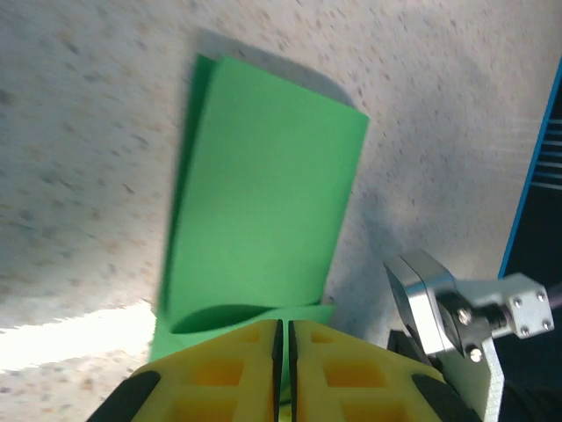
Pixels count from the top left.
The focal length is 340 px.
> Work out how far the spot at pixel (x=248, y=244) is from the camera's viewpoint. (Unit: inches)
~5.7 inches.
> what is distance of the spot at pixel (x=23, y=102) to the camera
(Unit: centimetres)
~8.5 centimetres.
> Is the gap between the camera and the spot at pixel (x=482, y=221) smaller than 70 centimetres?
Yes.
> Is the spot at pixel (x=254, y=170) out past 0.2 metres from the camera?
No.
